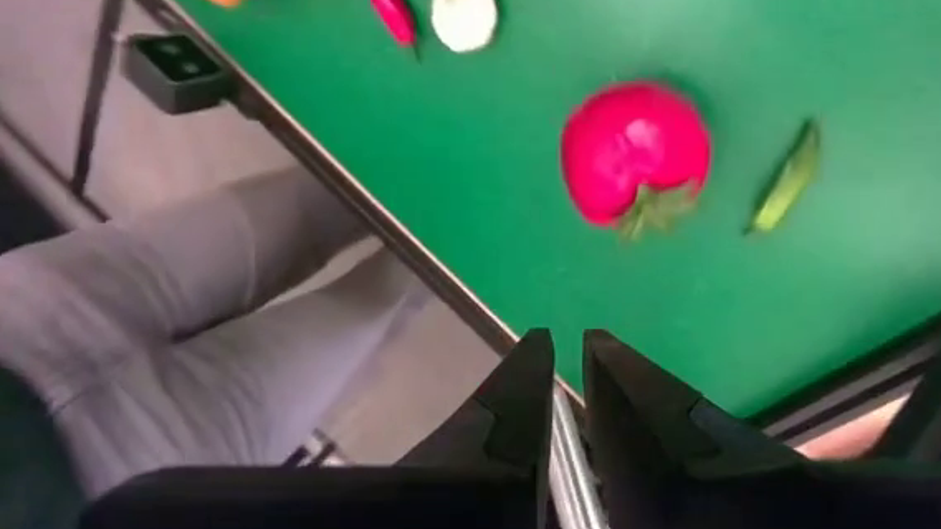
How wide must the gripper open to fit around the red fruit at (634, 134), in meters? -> 0.065 m
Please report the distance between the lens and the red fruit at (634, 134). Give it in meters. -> 0.229 m
